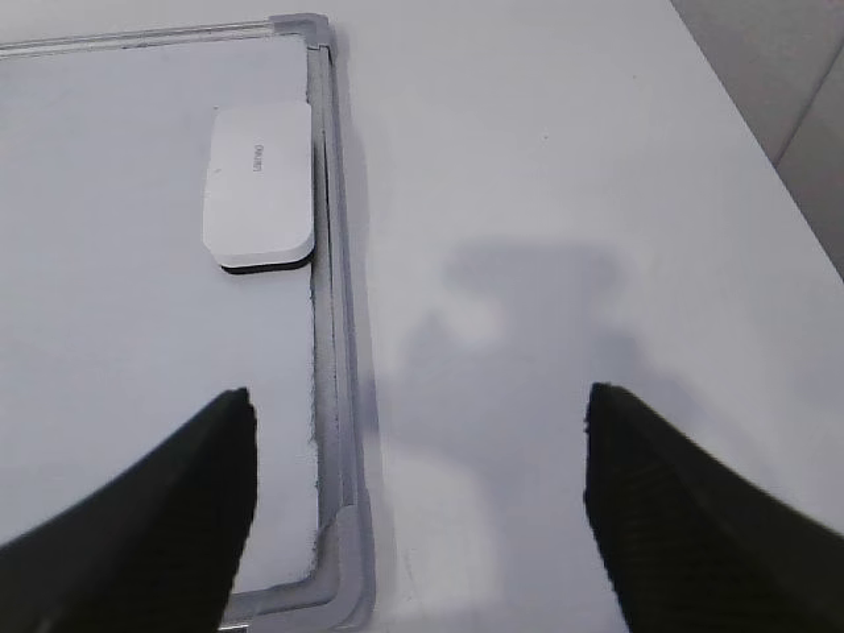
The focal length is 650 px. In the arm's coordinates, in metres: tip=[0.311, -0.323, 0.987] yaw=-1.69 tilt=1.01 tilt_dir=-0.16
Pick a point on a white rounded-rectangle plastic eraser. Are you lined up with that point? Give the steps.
White rounded-rectangle plastic eraser: at (259, 181)
Where the gripper would land if it went straight down: (386, 593)
Offset right in the picture ≈ -0.077 m
Offset up in the picture ≈ 0.217 m
Picture right, in the arm's axes = (cos(yaw), sin(yaw)) = (cos(-1.69), sin(-1.69)) = (-0.119, -0.993)
Picture up, in the arm's axes = (-sin(yaw), cos(yaw)) = (0.993, -0.119)
Move = offset right × picture right + offset up × picture up = -0.077 × (-0.119, -0.993) + 0.217 × (0.993, -0.119) = (0.225, 0.051) m
New position = tip + move = (0.311, -0.323) + (0.225, 0.051) = (0.536, -0.272) m
Distance to move = √(0.225² + 0.051²) = 0.231 m
Lined up (within 0.02 m)? 0.231 ≥ 0.02, so no
